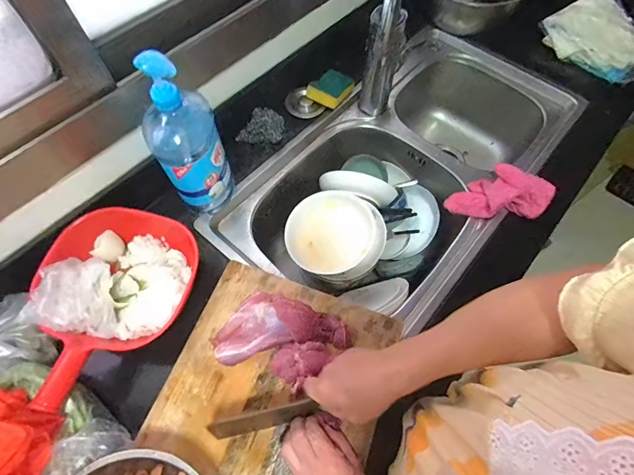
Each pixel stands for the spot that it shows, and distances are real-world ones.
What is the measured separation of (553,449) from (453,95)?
0.89 meters

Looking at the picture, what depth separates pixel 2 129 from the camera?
0.44m

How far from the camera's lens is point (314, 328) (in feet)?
1.72

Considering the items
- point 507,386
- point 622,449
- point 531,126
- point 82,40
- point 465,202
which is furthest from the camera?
point 531,126

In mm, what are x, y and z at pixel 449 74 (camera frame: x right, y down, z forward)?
(334, -411, 898)

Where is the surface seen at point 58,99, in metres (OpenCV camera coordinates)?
(-0.326, -0.175, 0.455)

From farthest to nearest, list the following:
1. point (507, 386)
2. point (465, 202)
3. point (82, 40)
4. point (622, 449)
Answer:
1. point (465, 202)
2. point (82, 40)
3. point (507, 386)
4. point (622, 449)

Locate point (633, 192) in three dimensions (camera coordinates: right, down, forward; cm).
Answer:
(135.1, -19.4, 151.8)

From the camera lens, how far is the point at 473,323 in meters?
0.37

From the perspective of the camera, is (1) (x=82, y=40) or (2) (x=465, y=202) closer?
(1) (x=82, y=40)

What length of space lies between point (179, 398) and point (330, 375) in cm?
22.9

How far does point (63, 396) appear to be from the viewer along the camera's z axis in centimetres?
44.8

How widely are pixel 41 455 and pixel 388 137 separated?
0.76 metres

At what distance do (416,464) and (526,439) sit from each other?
0.14 metres

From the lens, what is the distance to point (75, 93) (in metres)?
0.46

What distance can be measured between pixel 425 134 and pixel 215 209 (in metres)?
0.65

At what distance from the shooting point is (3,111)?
0.43 meters

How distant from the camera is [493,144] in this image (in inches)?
35.70

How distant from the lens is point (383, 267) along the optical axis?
75.9cm

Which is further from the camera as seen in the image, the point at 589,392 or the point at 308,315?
the point at 308,315

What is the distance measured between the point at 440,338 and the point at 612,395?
0.541 feet

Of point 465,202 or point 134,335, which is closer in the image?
point 134,335

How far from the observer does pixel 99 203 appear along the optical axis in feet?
2.48
